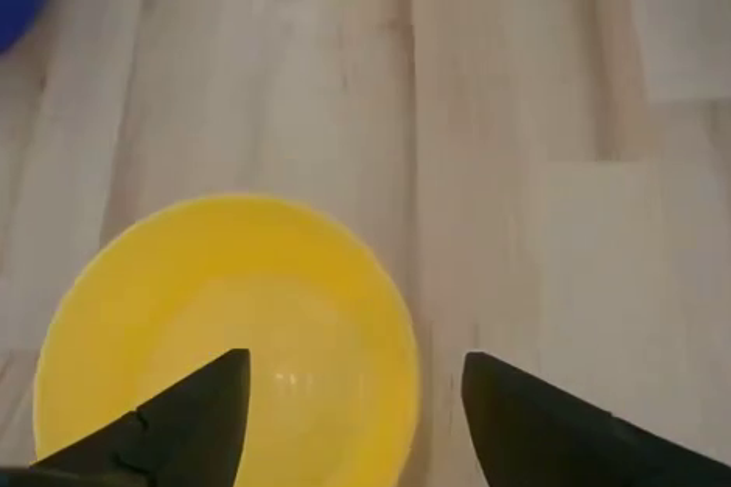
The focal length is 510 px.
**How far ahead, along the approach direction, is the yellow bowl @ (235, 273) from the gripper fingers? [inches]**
About 3.5 in.

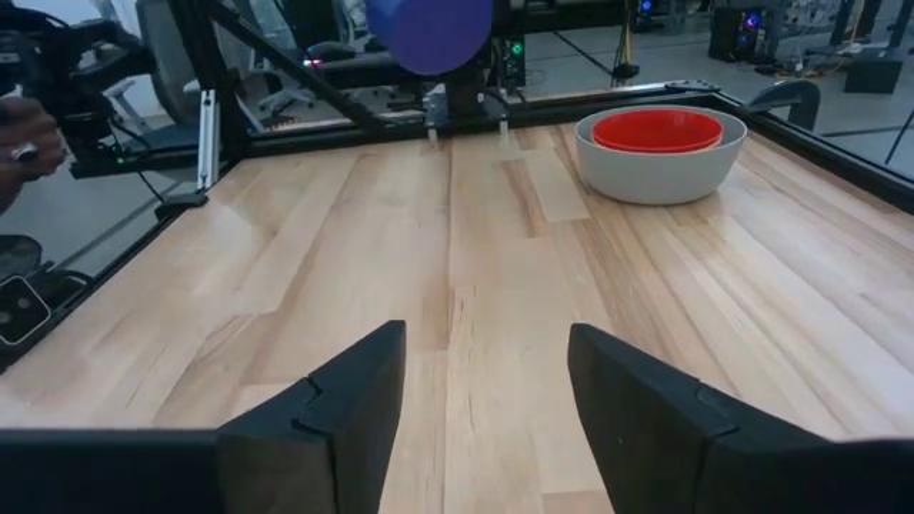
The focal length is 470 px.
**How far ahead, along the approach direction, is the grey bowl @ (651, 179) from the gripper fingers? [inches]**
About 13.0 in.

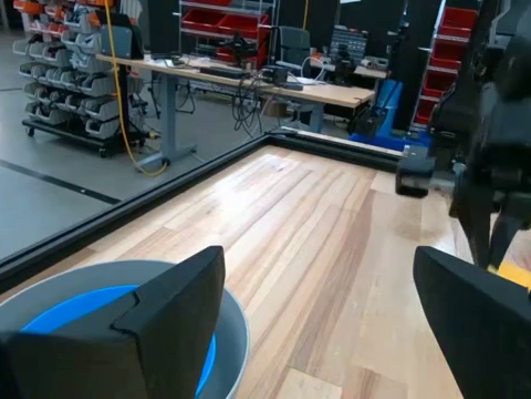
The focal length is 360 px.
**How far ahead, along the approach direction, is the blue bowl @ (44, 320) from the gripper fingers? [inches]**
About 3.0 in.

